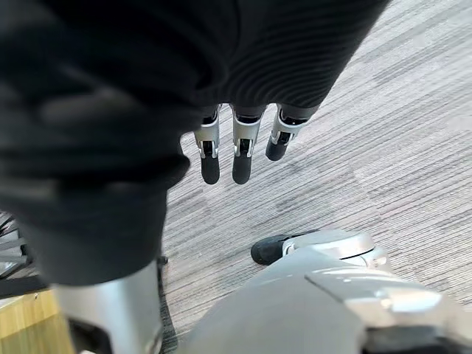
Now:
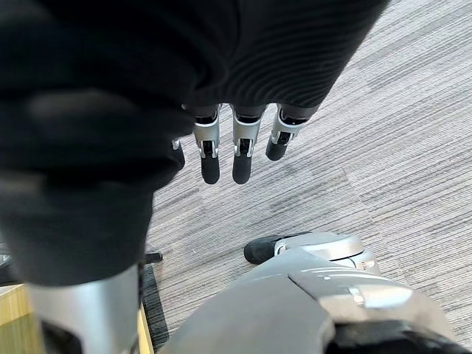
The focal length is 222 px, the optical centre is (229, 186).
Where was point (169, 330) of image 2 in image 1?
[178, 334]
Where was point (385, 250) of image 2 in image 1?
[394, 247]
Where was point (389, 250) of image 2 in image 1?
[399, 246]
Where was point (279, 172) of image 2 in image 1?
[284, 171]
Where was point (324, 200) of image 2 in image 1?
[331, 198]
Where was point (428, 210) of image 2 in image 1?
[437, 205]
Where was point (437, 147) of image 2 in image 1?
[445, 141]
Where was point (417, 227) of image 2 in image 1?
[427, 223]
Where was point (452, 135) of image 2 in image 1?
[460, 128]
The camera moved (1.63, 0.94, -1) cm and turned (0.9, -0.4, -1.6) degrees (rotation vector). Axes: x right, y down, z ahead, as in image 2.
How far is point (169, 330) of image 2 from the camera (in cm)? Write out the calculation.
In image 1: (178, 334)
Lens distortion: small
With the camera's turn undone = (178, 334) rotated by (-0.9, 0.4, 1.6) degrees = (175, 337)
Disparity in y = 337 - 330 = 7 px, too small to triangulate
Depth ≈ 60.9 cm
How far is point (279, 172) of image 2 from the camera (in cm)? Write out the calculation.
In image 1: (284, 171)
Lens distortion: small
With the camera's turn undone = (284, 171) rotated by (-0.9, 0.4, 1.6) degrees = (286, 176)
Disparity in x = 286 - 279 = 7 px, too small to triangulate
Depth ≈ 57.9 cm
